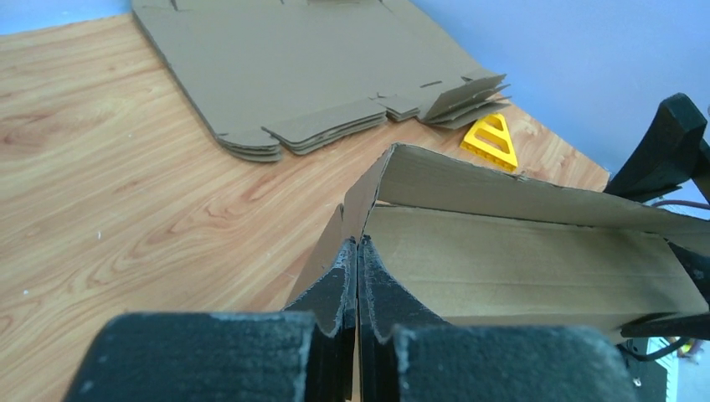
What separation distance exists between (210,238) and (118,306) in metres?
0.094

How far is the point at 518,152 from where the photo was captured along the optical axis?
61.7cm

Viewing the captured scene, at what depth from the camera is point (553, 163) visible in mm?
632

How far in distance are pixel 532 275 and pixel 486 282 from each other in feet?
0.110

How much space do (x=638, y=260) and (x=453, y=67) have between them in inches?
21.49

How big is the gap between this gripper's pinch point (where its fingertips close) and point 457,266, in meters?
0.067

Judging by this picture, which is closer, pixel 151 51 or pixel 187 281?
pixel 187 281

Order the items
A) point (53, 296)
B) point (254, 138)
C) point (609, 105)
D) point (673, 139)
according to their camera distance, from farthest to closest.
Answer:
point (609, 105), point (254, 138), point (53, 296), point (673, 139)

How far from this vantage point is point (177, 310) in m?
0.308

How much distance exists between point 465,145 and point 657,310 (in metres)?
0.377

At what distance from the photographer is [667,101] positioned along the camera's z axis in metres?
0.183

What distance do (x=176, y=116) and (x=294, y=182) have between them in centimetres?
16.1

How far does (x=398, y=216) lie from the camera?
0.624 feet

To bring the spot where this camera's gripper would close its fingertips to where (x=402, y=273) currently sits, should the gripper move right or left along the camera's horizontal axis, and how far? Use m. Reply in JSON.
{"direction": "right", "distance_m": 0.021}

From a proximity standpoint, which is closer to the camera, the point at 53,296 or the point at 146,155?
the point at 53,296

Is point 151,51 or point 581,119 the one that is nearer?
point 151,51

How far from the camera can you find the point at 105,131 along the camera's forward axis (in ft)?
1.262

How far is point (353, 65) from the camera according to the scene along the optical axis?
0.591 metres

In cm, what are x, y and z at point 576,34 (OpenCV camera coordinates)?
(38.2, -30.1, 63.6)

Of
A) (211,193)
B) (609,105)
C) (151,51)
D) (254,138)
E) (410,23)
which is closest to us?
(211,193)

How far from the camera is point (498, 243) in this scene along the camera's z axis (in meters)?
0.207

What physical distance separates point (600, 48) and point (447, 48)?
0.266 metres

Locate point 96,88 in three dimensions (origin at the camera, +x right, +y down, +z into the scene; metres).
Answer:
(-0.306, -0.134, 0.413)

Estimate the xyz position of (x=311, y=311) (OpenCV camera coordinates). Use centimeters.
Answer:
(-1.1, 2.3, 7.9)

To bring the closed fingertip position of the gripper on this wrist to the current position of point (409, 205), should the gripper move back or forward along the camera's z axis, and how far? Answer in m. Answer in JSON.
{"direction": "forward", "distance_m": 0.044}

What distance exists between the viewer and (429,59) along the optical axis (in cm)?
68.4

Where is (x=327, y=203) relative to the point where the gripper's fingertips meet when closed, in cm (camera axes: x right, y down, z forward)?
(-3.8, -1.9, 27.5)
